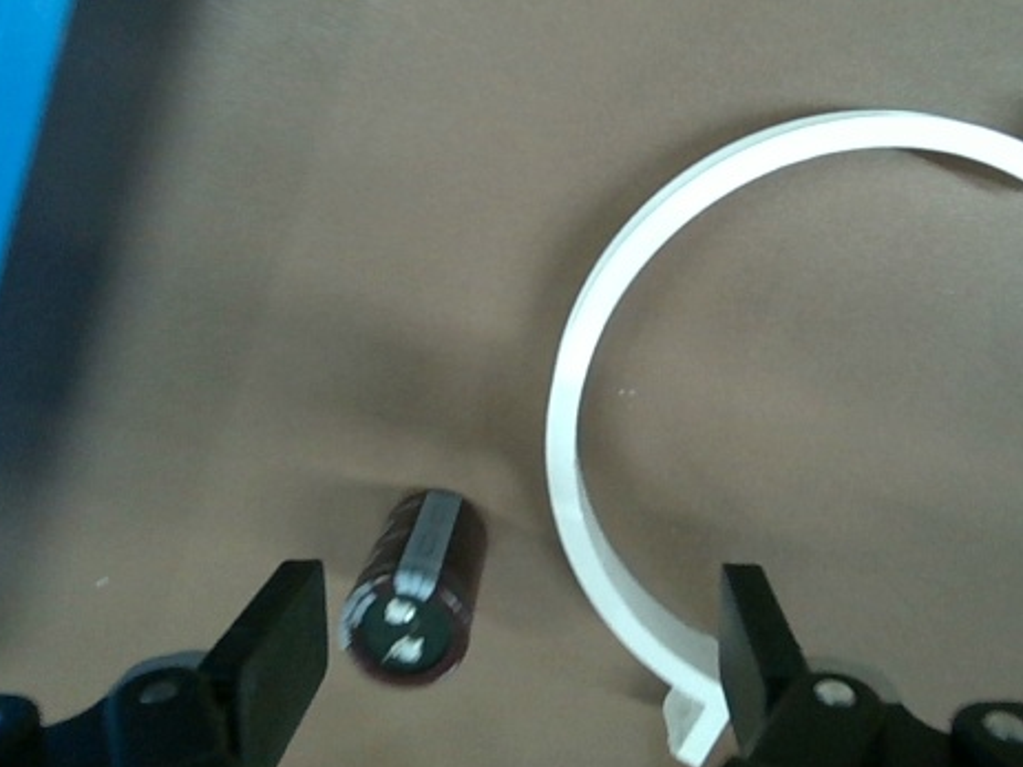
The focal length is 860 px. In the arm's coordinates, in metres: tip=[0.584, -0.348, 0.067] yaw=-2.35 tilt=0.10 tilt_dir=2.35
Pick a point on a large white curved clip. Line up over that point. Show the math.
Large white curved clip: pixel (564, 429)
Where the gripper would land: (537, 483)
Error right in the image: about 0.008 m
Error up in the image: about 0.023 m
Image right, in the arm's axes = (cos(yaw), sin(yaw)) = (cos(-2.35), sin(-2.35)) = (-0.703, -0.711)
Image up, in the arm's axes = (-sin(yaw), cos(yaw)) = (0.711, -0.703)
Move = error right * image right + error up * image up = 0.008 * (-0.703, -0.711) + 0.023 * (0.711, -0.703) = (0.011, -0.022) m
Goal = tip + move = (0.584, -0.348) + (0.011, -0.022) = (0.595, -0.370) m
Length of the move = sqrt(0.011^2 + (-0.022)^2) = 0.025 m
Lined up already (within 0.02 m)? 0.025 >= 0.02, so no
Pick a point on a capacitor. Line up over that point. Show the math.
Capacitor: pixel (416, 589)
Where the gripper would land: (537, 483)
Error right in the image: about -0.026 m
Error up in the image: about -0.008 m
Image right, in the arm's axes = (cos(yaw), sin(yaw)) = (cos(-2.35), sin(-2.35)) = (-0.703, -0.711)
Image up, in the arm's axes = (-sin(yaw), cos(yaw)) = (0.711, -0.703)
Move = error right * image right + error up * image up = -0.026 * (-0.703, -0.711) + (-0.008) * (0.711, -0.703) = (0.013, 0.024) m
Goal = tip + move = (0.584, -0.348) + (0.013, 0.024) = (0.597, -0.324) m
Length of the move = sqrt(0.013^2 + 0.024^2) = 0.027 m
Lined up already (within 0.02 m)? 0.027 >= 0.02, so no
